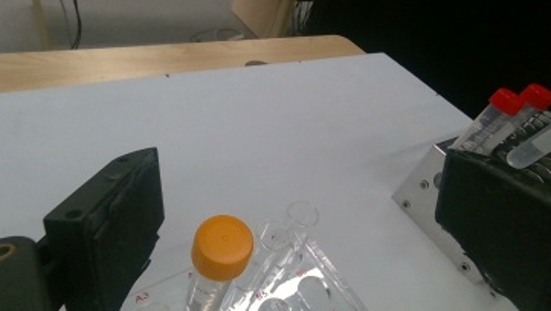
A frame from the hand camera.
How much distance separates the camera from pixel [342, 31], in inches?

approx. 56.0 inches

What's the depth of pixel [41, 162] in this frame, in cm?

approx. 25.5 centimeters

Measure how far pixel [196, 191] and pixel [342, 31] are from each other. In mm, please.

approx. 1321 millimeters

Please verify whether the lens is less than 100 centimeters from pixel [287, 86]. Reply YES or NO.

YES

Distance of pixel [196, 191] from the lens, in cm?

approx. 27.6 centimeters

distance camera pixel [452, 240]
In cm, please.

approx. 29.0 centimeters

